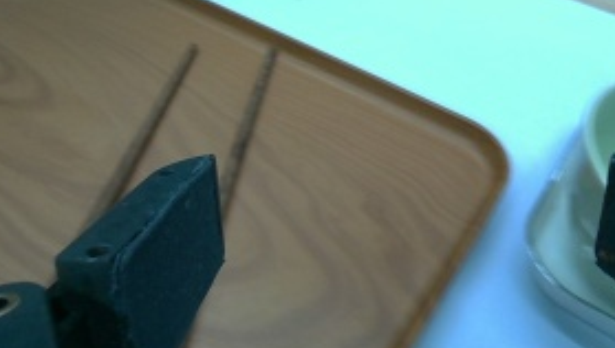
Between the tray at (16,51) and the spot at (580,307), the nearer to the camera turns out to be the spot at (580,307).
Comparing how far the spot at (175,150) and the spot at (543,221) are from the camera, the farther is the spot at (175,150).
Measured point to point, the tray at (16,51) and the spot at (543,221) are 308 millimetres apart.
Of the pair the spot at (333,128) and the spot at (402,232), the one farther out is the spot at (333,128).
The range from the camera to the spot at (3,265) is 203 millimetres.
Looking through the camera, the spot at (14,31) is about 318 millimetres away.
